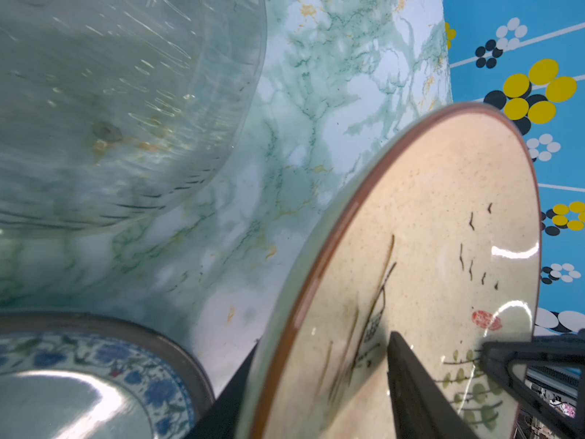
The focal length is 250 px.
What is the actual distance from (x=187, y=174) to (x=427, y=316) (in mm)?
127

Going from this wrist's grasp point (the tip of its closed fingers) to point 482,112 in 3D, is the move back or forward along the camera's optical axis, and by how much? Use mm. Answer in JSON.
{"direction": "back", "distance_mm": 23}

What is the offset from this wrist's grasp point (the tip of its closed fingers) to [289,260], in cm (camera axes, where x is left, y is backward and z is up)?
(1.5, -7.0, 2.1)

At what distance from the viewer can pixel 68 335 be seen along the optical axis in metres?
0.103

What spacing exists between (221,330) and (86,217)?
0.261 feet

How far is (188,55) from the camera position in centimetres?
11.7

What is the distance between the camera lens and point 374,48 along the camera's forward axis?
0.189 metres

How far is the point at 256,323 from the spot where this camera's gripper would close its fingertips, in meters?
0.072

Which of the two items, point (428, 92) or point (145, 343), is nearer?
point (145, 343)

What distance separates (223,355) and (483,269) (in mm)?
149

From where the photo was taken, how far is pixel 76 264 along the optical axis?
108mm

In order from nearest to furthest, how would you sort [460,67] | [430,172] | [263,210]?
[430,172] < [263,210] < [460,67]

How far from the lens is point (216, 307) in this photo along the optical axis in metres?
0.142

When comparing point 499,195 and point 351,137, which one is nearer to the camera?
point 499,195

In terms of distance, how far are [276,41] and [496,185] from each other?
0.138 meters

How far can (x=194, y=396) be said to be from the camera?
129 mm

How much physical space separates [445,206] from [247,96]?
11.3 cm

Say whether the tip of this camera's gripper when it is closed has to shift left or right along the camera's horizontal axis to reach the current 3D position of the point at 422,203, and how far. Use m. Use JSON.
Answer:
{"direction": "right", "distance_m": 0.033}

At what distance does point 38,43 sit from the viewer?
94mm

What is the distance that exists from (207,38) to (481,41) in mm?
360

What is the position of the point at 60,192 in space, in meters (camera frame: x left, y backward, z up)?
(0.082, -0.103, 0.010)

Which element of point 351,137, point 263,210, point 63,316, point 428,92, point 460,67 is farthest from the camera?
point 460,67

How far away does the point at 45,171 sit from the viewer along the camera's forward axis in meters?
0.100

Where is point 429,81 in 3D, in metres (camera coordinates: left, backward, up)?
(-0.153, -0.248, 0.145)

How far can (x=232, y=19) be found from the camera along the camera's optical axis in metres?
0.125

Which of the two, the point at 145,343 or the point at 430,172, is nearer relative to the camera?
the point at 430,172

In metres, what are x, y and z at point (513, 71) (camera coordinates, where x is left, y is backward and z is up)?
(-0.289, -0.270, 0.180)
